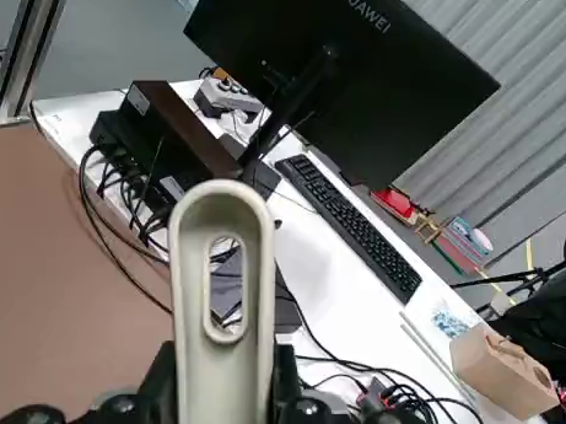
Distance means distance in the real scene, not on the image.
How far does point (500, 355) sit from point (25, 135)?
97.4 centimetres

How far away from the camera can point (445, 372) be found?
994 millimetres

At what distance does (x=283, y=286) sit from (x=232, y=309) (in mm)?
110

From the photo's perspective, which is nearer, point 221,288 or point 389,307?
point 221,288

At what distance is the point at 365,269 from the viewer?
3.557ft

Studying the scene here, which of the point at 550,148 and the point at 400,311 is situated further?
the point at 550,148

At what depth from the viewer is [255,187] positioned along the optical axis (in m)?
1.008

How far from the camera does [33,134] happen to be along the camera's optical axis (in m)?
0.735

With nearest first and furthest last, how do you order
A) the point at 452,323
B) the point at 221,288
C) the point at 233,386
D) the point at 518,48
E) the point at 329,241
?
the point at 233,386, the point at 221,288, the point at 329,241, the point at 452,323, the point at 518,48

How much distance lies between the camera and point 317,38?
87.2 centimetres

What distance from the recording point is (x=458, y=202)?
3.652 m

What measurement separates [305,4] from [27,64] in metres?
0.473

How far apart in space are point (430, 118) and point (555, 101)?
282.0cm

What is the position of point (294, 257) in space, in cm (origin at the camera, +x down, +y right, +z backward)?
(9.0, 2.1, -94.7)

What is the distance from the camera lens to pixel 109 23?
2.835 metres

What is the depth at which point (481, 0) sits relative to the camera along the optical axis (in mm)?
3119

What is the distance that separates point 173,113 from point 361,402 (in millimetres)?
564

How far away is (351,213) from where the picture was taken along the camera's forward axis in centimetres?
119.4

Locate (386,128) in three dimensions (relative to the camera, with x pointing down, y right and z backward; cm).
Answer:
(-15.9, 19.5, -92.2)

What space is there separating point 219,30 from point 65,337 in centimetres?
64.4

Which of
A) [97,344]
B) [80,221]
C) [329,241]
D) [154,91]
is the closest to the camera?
[97,344]

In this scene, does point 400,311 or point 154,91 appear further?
point 400,311

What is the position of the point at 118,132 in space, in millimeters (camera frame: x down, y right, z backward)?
(-135, -279, -791)
